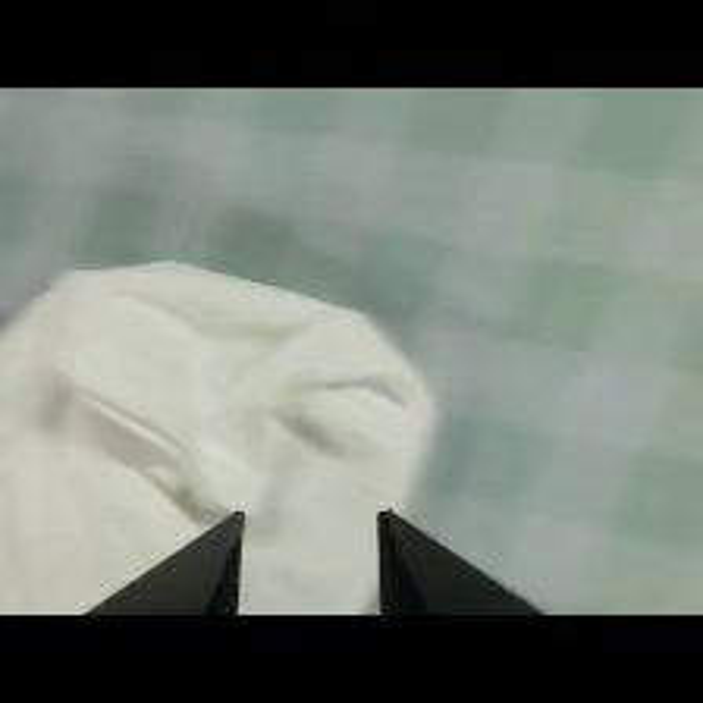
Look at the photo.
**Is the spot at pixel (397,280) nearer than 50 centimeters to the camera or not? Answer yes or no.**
yes

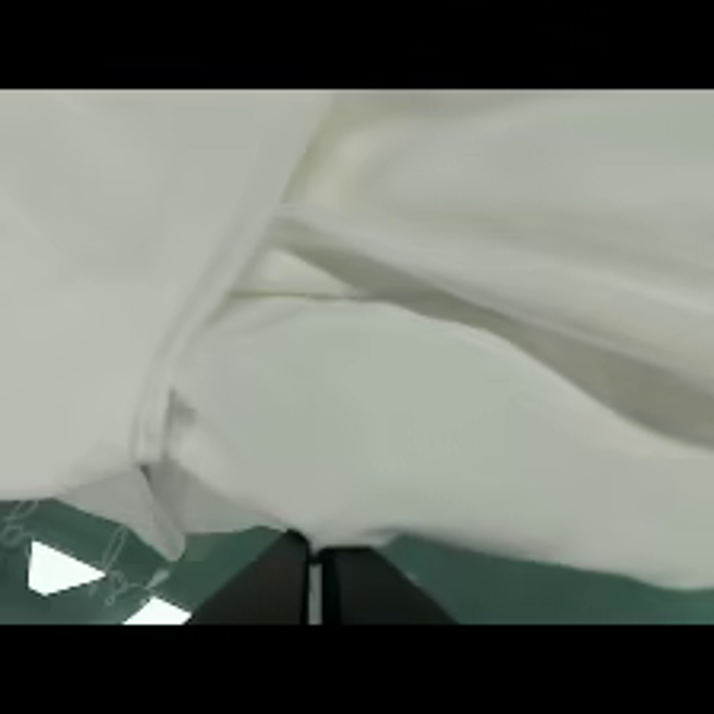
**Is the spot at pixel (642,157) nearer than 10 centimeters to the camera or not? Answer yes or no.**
no

